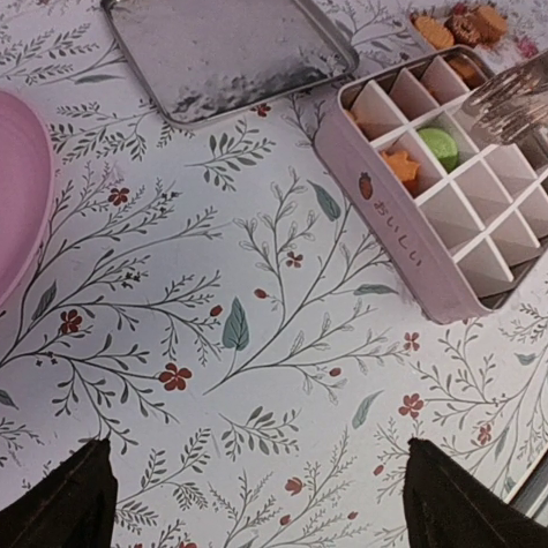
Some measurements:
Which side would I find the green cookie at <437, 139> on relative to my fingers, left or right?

Right

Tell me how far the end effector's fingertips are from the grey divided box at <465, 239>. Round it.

22 cm

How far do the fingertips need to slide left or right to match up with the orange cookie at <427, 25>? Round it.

Right 18 cm

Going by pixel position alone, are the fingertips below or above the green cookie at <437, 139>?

Below

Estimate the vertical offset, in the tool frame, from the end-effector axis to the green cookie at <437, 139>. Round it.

Up 6 cm

